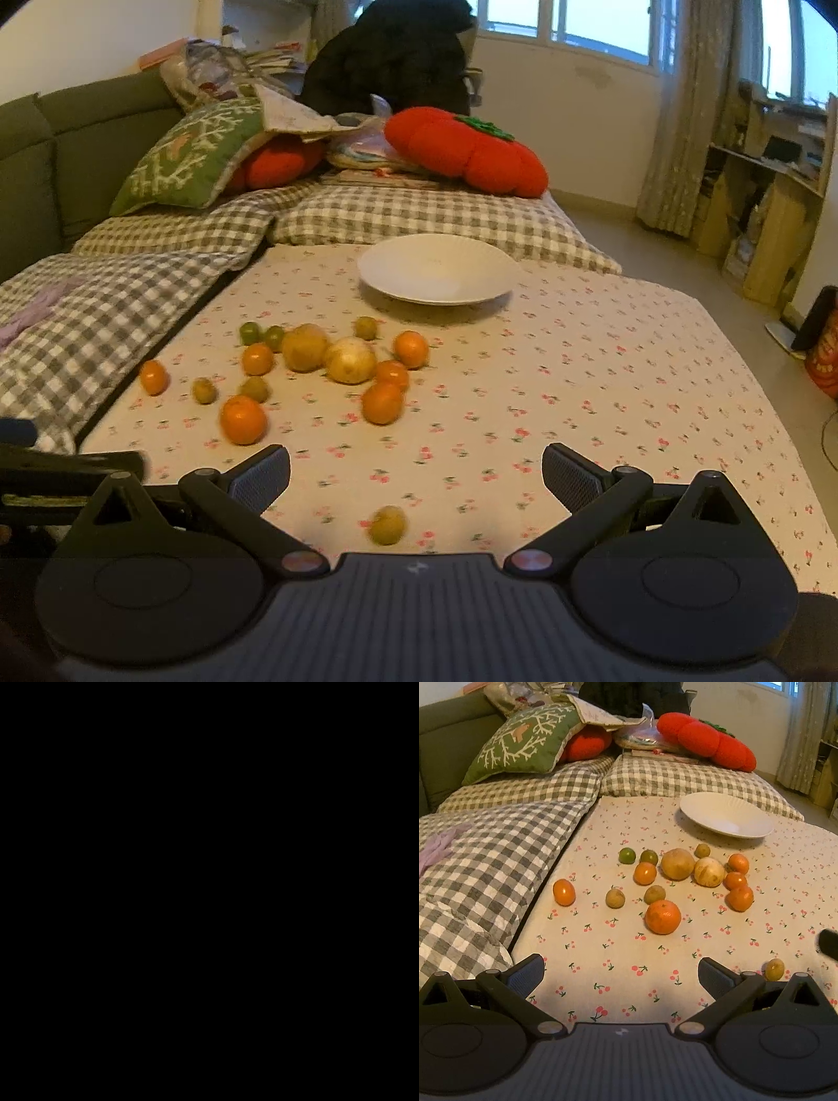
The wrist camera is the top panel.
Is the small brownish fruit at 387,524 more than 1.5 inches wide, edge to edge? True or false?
false
